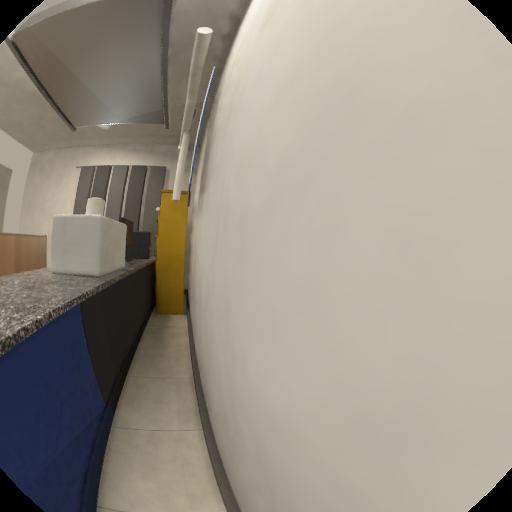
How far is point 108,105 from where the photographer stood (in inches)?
36.24

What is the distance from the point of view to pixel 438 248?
0.205 feet

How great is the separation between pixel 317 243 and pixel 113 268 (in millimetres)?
1806

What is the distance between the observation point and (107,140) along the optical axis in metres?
3.329

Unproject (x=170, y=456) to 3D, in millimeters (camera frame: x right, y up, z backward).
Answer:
(-461, -1080, -613)

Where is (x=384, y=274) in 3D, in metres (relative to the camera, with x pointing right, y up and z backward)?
(0.069, -0.010, -0.092)

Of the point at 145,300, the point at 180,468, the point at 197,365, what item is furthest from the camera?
the point at 145,300

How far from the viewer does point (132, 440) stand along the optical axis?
2.087ft

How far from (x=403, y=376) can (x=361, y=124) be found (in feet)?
0.502

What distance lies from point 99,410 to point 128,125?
15.247 ft

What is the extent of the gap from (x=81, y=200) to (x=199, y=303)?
4559mm

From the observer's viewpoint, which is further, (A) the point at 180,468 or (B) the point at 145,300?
(B) the point at 145,300

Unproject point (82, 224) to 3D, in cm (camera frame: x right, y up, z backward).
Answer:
(-125.5, 22.8, -105.1)

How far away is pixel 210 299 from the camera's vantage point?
2.318ft

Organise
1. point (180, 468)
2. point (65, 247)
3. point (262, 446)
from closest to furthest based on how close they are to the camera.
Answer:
point (262, 446), point (180, 468), point (65, 247)

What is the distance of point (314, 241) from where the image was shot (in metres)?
0.155

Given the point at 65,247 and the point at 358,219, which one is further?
the point at 65,247

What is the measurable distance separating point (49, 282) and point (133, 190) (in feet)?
12.240

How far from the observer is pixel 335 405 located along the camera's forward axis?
0.358 ft

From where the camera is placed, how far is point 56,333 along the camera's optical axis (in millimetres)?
479

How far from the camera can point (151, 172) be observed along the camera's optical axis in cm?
387.4

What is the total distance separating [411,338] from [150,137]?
5.153 metres
